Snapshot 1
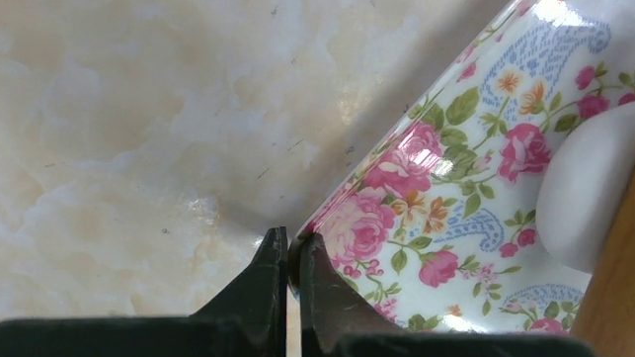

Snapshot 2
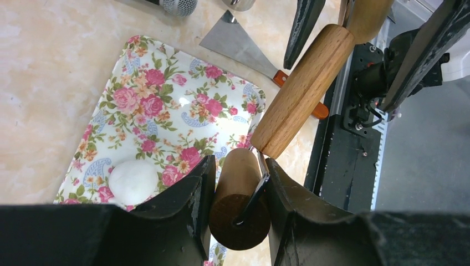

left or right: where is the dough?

Left

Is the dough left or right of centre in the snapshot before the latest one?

Right

